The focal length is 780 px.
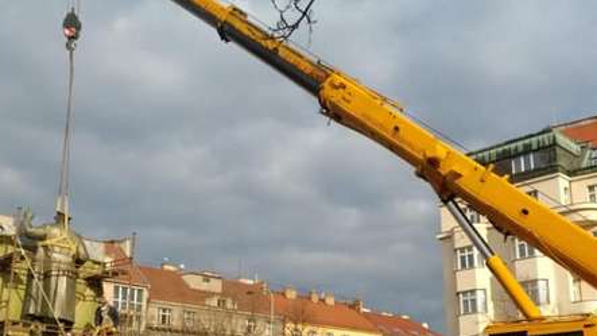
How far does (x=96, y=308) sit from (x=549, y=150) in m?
29.4

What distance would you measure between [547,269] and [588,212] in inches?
146

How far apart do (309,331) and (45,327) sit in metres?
53.4

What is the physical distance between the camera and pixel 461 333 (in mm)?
41637

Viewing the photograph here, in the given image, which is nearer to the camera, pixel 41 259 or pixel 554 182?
pixel 41 259

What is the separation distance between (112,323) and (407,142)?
10.7 m

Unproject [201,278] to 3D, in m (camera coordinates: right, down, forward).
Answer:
(-9.46, 10.90, 77.28)

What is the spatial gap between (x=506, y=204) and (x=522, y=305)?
174 cm

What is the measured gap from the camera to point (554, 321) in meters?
10.9

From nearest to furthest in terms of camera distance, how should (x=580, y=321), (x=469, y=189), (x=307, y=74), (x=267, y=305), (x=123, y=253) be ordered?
(x=580, y=321)
(x=469, y=189)
(x=307, y=74)
(x=123, y=253)
(x=267, y=305)

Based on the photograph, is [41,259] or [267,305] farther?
[267,305]

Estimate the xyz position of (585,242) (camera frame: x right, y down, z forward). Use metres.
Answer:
(4.53, 1.16, 11.84)

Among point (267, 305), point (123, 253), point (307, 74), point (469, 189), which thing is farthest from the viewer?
point (267, 305)

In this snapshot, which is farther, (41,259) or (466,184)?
(41,259)

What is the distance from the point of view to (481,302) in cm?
4102

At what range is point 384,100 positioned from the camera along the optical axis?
15227mm

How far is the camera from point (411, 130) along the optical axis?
47.4 ft

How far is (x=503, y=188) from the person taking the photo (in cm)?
1309

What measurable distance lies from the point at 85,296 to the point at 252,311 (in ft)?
153

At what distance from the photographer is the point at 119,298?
2576 inches

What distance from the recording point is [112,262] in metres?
21.4

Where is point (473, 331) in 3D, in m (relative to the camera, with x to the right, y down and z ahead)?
(9.47, 8.83, 41.00)

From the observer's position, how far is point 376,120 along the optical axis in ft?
49.1
